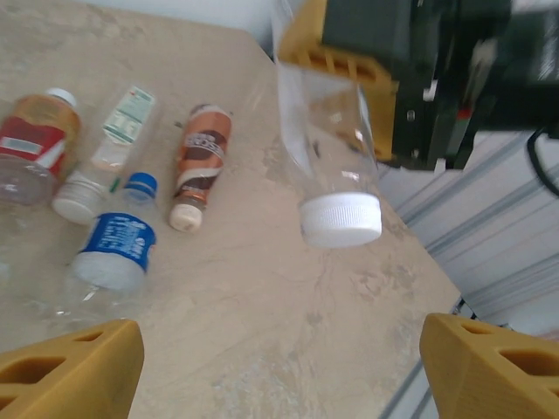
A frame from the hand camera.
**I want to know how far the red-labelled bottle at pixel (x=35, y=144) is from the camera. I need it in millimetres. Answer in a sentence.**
The estimated depth of the red-labelled bottle at pixel (x=35, y=144) from the camera is 278 mm.

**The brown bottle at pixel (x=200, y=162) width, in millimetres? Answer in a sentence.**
The brown bottle at pixel (x=200, y=162) measures 49 mm across.

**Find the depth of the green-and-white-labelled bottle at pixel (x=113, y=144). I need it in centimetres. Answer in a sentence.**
The distance between the lens and the green-and-white-labelled bottle at pixel (x=113, y=144) is 32.8 cm.

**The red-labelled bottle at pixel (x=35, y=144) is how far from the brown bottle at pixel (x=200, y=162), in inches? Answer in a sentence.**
As the crow flies, the brown bottle at pixel (x=200, y=162) to the red-labelled bottle at pixel (x=35, y=144) is 6.0 in.

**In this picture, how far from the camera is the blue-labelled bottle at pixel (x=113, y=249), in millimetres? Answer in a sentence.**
Relative to the camera, the blue-labelled bottle at pixel (x=113, y=249) sits at a depth of 265 mm.

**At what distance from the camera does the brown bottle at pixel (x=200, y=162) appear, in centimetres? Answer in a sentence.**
The camera is separated from the brown bottle at pixel (x=200, y=162) by 38.0 cm.

